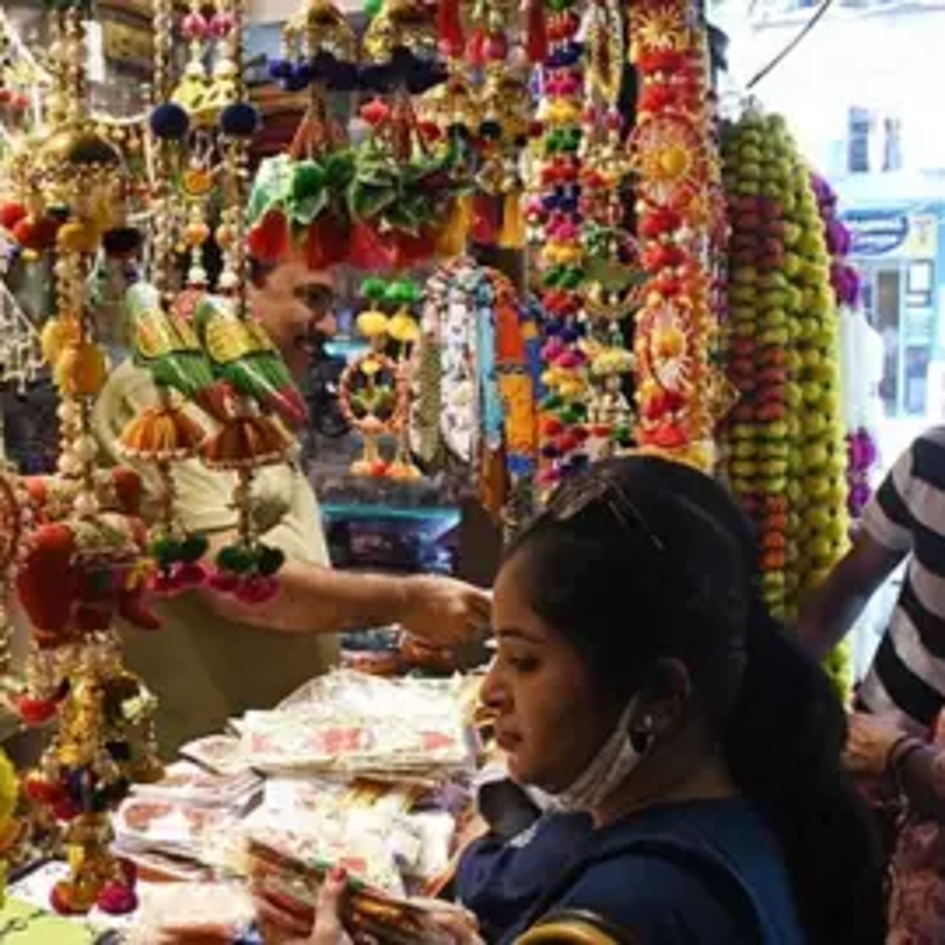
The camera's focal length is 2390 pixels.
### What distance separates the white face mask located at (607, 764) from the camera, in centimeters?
The depth is 196.4 centimeters.

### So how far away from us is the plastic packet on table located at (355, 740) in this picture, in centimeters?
I'd say 260.7 centimeters.

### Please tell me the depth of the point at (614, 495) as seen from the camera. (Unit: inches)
Its depth is about 77.7 inches.

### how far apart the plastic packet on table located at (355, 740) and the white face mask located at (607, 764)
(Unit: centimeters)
The distance is about 67.4 centimeters.

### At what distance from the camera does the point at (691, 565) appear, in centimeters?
Close to 195.9 centimeters.

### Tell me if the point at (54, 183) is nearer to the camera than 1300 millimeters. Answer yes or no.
No.

